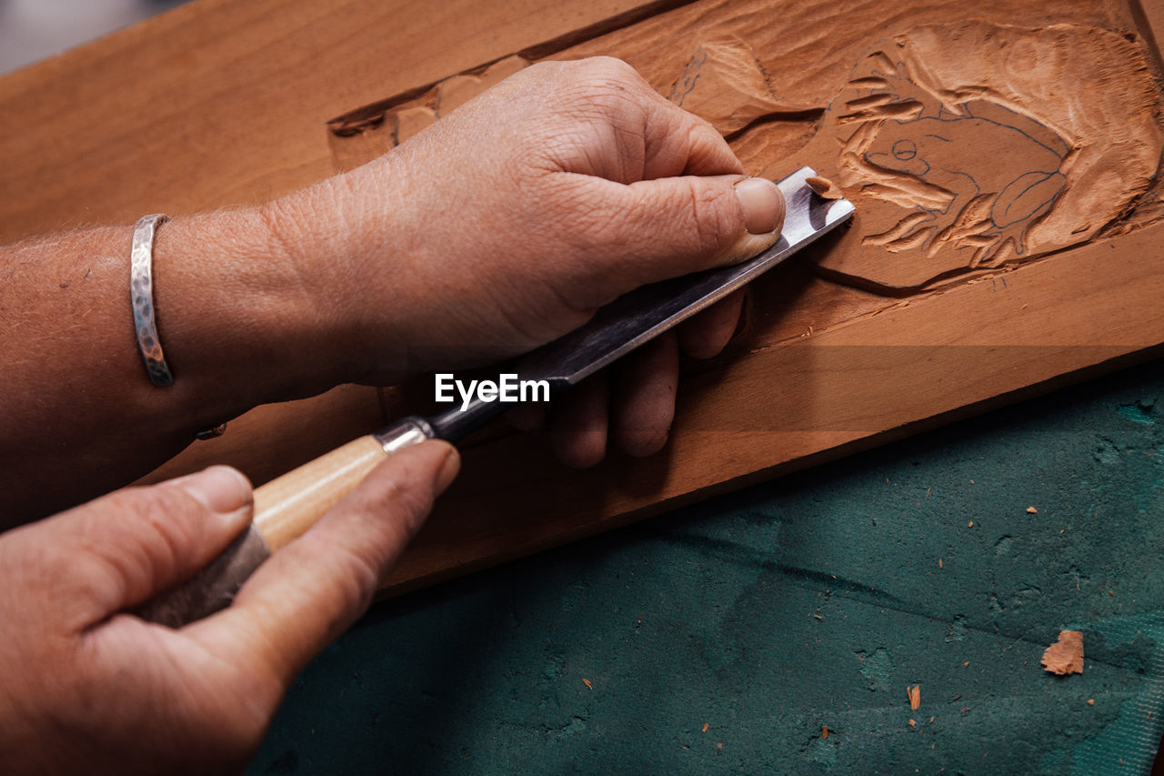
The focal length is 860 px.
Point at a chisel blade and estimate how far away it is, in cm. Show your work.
Position in the image: (681, 293)
Opposite edges: (523, 377), (847, 199)
Size in pixels = sqrt((847 - 523)^2 + (377 - 199)^2) = 370 px
Actual size ≈ 13.1 cm
Depth = focal length * actual size / size in pixels = 860 * 13.1 / 370 = 30.4 cm
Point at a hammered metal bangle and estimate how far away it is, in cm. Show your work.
Position in the image: (146, 298)
Opposite edges: (141, 218), (155, 385)
Size in pixels = sqrt((155 - 141)^2 + (385 - 218)^2) = 168 px
Actual size ≈ 5.8 cm
Depth = focal length * actual size / size in pixels = 860 * 5.8 / 168 = 29.7 cm
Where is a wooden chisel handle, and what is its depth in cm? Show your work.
Position in the image: (282, 519)
Opposite edges: (152, 620), (416, 418)
Size in pixels = sqrt((416 - 152)^2 + (620 - 418)^2) = 332 px
Actual size ≈ 9.4 cm
Depth = focal length * actual size / size in pixels = 860 * 9.4 / 332 = 24.3 cm
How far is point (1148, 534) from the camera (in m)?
0.323
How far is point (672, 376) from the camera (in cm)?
32.5
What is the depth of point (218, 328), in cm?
30.3
